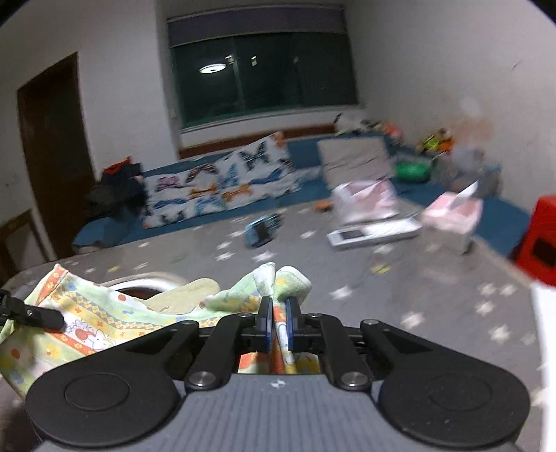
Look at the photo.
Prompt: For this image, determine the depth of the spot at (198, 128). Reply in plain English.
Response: About 2.31 metres from the camera.

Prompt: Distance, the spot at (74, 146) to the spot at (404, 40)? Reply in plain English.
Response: They're about 3.10 metres apart.

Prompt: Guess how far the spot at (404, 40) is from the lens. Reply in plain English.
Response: Estimated at 1.55 metres.

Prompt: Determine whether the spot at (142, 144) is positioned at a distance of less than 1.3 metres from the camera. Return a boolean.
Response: False

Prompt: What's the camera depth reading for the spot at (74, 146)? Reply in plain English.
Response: Maybe 1.68 metres.

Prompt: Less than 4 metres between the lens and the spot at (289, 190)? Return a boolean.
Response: True

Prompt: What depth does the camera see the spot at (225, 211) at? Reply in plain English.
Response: Somewhere near 1.72 metres.

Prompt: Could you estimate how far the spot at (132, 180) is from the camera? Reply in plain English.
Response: I'd estimate 1.66 metres.

